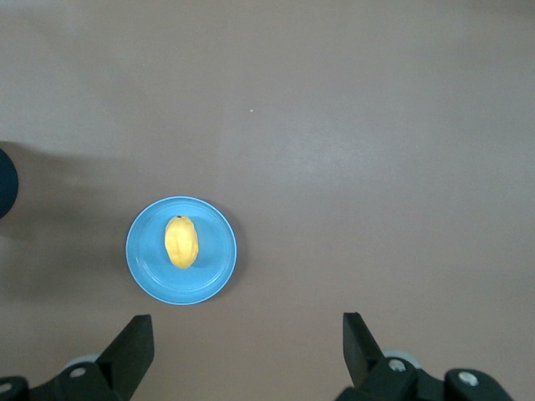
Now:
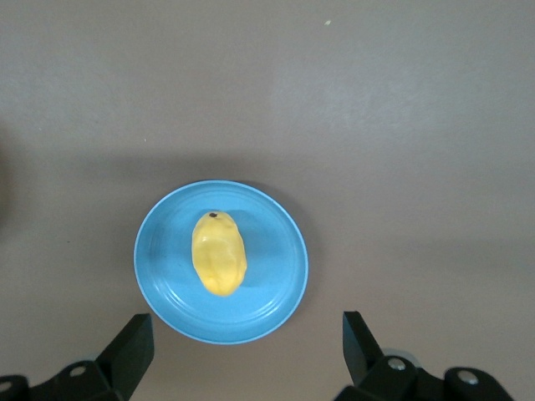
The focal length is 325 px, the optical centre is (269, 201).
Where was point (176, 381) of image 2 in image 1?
hidden
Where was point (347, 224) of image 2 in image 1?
[262, 227]
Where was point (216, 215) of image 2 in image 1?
[181, 216]
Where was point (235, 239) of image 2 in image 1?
[191, 231]
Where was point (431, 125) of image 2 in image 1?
[311, 170]
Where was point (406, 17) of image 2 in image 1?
[295, 111]
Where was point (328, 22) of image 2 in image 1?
[251, 110]
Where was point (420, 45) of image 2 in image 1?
[302, 125]
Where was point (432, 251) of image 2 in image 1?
[315, 246]
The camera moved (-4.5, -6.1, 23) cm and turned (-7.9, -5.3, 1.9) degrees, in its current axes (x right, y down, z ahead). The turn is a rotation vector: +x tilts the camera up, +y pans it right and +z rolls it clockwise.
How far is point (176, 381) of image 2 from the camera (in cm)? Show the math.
Match in image 1: hidden, so can't triangulate
Depth by eye ≈ 42.6 cm
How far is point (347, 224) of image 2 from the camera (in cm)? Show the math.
Match in image 1: (262, 227)
Lens distortion: small
With the camera's turn undone = (262, 227) rotated by (7.9, 5.3, -1.9) degrees = (292, 182)
Parallax in x = 292 − 347 = -55 px
Pixels from centre = 292 − 269 = 23 px
Depth = (focal length × move right − pixels from centre × move ahead) ÷ parallax = (325 × (-4.5) − 23 × 23) ÷ (-55) = (-1462.5 − 529) ÷ (-55) = -1991.5 ÷ (-55) = 36.2 cm
